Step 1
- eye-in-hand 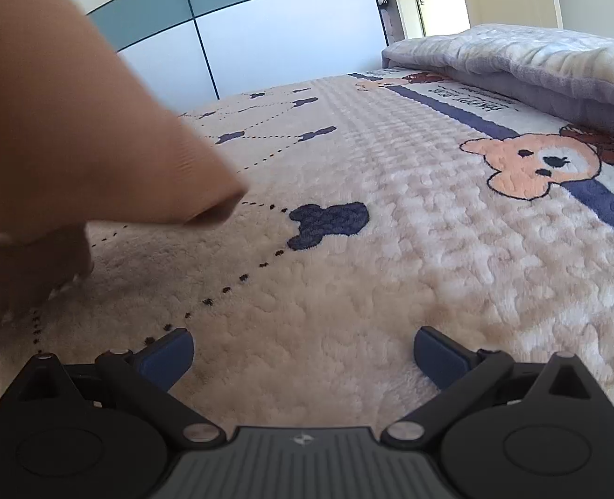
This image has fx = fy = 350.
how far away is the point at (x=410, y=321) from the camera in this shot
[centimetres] roughly 14.9 cm
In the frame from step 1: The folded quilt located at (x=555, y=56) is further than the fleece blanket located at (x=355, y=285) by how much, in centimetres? roughly 8.9 cm
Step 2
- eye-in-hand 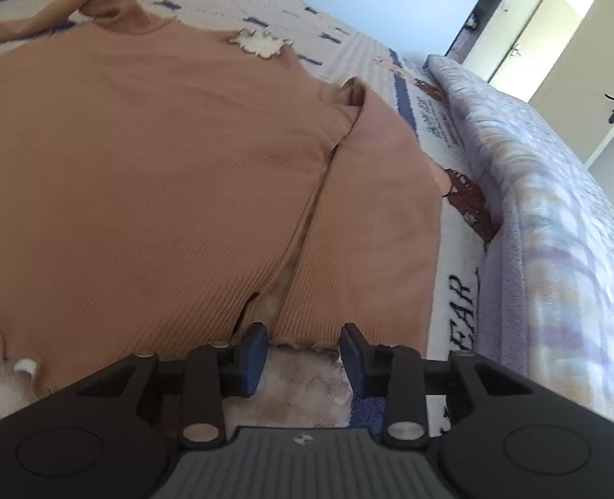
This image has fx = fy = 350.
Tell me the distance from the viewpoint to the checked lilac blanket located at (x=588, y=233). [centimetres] roughly 21.3 cm
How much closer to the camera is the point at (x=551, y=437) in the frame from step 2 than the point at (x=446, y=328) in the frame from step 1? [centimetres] 9.5 cm
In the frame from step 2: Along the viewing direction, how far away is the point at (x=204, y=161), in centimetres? roughly 22.4 cm
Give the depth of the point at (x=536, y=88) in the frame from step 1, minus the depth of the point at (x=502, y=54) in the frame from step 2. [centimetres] -245.7 cm
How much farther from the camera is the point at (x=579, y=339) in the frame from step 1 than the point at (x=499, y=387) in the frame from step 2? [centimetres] 3.7 cm
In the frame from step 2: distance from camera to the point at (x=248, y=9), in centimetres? roughly 71.3 cm
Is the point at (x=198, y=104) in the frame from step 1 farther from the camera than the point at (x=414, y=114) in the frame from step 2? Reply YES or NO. YES
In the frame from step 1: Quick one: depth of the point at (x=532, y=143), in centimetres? roughly 26.3 cm
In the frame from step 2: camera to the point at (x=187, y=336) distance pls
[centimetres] roughly 14.0 cm
